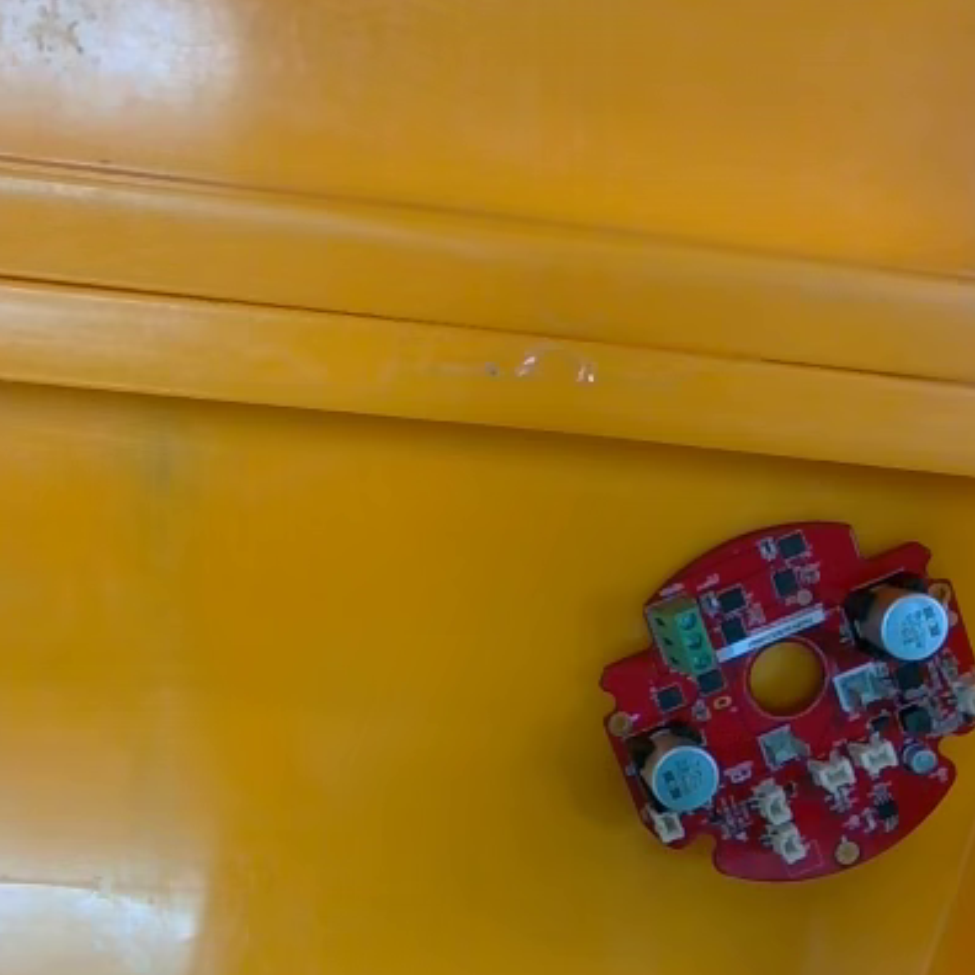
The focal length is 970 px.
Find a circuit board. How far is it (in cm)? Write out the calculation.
Location: (791, 700)
Edge pixels: (619, 763), (968, 641)
Apparent size = sqrt((968 - 619)**2 + (763 - 641)**2) = 370 px
Real size ~ 8.9 cm
Depth = focal length * real size / apparent size = 970 * 8.9 / 370 = 23.3 cm
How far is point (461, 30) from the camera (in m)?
0.194
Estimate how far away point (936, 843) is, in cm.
26.5
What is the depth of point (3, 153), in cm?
19.6
